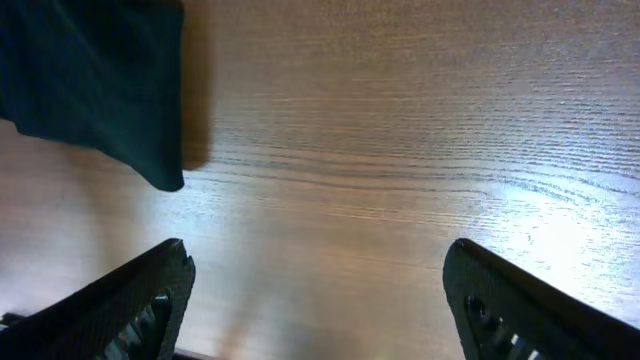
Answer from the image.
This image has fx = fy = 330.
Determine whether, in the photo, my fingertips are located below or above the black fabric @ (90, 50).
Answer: below
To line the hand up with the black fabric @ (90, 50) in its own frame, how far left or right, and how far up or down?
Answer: left by 16.6 cm and up by 5.9 cm
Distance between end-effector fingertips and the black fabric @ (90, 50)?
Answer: 25.0 cm
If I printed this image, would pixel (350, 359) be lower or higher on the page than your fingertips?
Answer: lower
